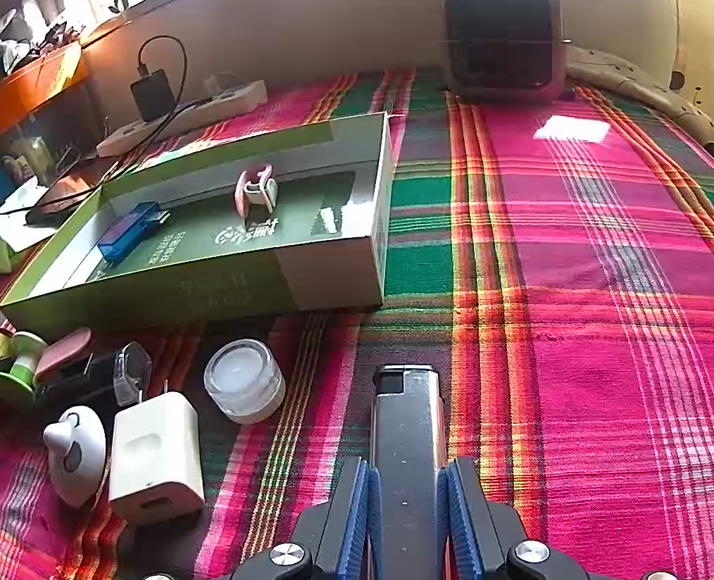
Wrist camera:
I want the depth gap: how far behind the silver lighter seen at (408, 467) is the speaker seen at (501, 41)?
A. 12.8cm
B. 21.7cm
B. 21.7cm

Could you estimate how much farther pixel (246, 176) is from the camera than pixel (644, 502)?
A. 10.8cm
B. 18.5cm
B. 18.5cm

Relative to the camera, is pixel (703, 318) nearer than pixel (333, 25)?
A. Yes
B. No
A. Yes

farther from camera: pixel (497, 129) than pixel (213, 526)?
A. Yes
B. No
A. Yes

distance camera pixel (512, 29)
A. 22.2cm
B. 32.1cm
B. 32.1cm

